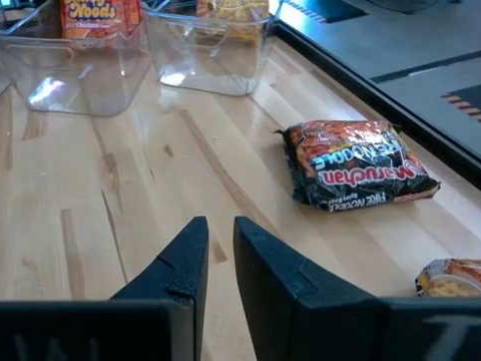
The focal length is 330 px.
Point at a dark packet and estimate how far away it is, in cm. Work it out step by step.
Pixel: (356, 168)
Opposite edges: (291, 171), (410, 153)
Apparent span = √((410 − 291)² + (171 − 153)²) = 120 px
Actual span ≈ 11.4 cm
Distance = focal length × actual span / apparent span = 330 × 11.4 / 120 = 31.4 cm
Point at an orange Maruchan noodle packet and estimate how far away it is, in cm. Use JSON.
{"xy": [95, 19], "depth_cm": 46.7}
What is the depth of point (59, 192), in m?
0.339
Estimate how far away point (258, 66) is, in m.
0.439
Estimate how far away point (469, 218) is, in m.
0.307
